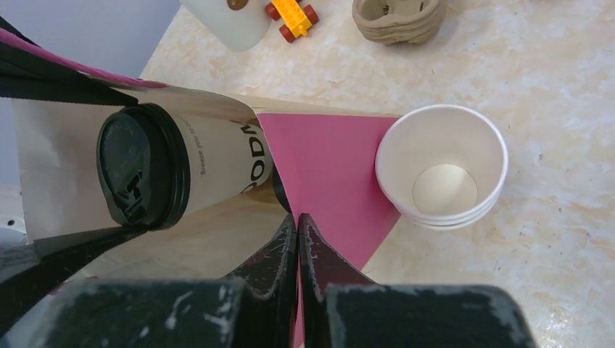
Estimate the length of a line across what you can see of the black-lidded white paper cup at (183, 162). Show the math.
Real span: about 6.8 cm
Opposite edges: (167, 113), (199, 210)
Span in the image = sqrt((199 - 167)^2 + (210 - 113)^2) = 102 px
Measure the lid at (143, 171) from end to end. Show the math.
Real span: about 8.0 cm
Opposite edges: (134, 106), (152, 228)
Span in the image = sqrt((152 - 134)^2 + (228 - 106)^2) = 123 px
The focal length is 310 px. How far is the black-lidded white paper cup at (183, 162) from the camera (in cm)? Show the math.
Distance from the camera = focal length * real span / span in the image = 310 * 6.8 / 102 = 20.7 cm
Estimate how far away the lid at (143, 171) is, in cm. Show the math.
Distance from the camera = focal length * real span / span in the image = 310 * 8.0 / 123 = 20.2 cm
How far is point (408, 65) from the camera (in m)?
0.412
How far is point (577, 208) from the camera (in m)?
0.296
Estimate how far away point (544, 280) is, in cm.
29.3
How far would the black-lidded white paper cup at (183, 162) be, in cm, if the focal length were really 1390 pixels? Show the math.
Distance from the camera = focal length * real span / span in the image = 1390 * 6.8 / 102 = 92.7 cm
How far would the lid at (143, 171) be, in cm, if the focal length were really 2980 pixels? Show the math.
Distance from the camera = focal length * real span / span in the image = 2980 * 8.0 / 123 = 193.8 cm
